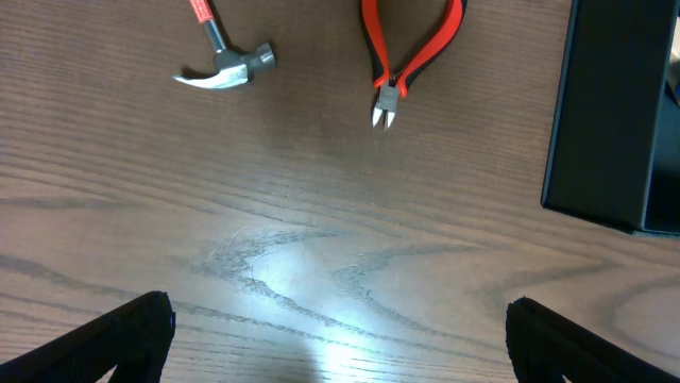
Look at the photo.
In the tool frame, what is the left/right and up/down move toward the red-handled pliers at pixel 393,83? Don't use digits.
=> Right: three centimetres, up: four centimetres.
In the tool frame, what is the left/right and up/down move toward the small hammer at pixel 237,65? Don't use digits.
=> Left: seven centimetres, up: five centimetres.
Guess how far the small hammer at pixel 237,65 is from the lens. Don't use digits.
=> Twenty-two centimetres.
what's the forward distance to the red-handled pliers at pixel 393,83 from the fingertips along the gripper's pointing direction
Don't use digits.
=> Seventeen centimetres.
